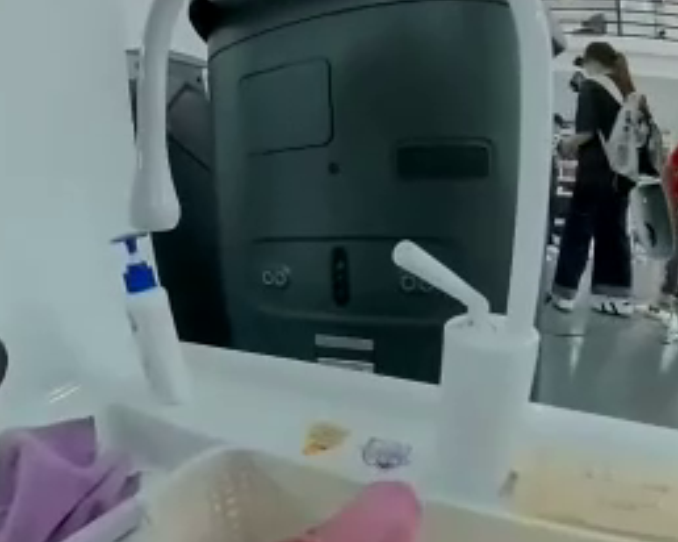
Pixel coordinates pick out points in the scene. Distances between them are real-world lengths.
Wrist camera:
Input: Straight-line distance, the point at (172, 122) to the point at (106, 109)? Answer in a sentence.
Output: I get 43.8 centimeters.
Input: farther from camera: the point at (568, 495) or the point at (427, 211)? Answer in a sentence.
Output: The point at (427, 211) is deeper.
Input: Could you work out the distance between the point at (298, 190) and the point at (568, 495)? Answer in a sentence.
Output: The distance is about 51.3 centimeters.
Input: the depth at the point at (298, 190)? Tell me briefly.
Output: 59.4 centimeters or so.
Input: whether the point at (185, 451) is farther from the viewer than the point at (106, 109)
Answer yes or no.
Output: No
Input: For the point at (632, 498) and the point at (172, 122), which is farther from the camera? Tell me briefly.
Output: The point at (172, 122), by depth.
Input: Report the point-to-point distance between the point at (427, 211) and the point at (185, 451). Tell me briefly.
Output: approx 40.7 centimeters
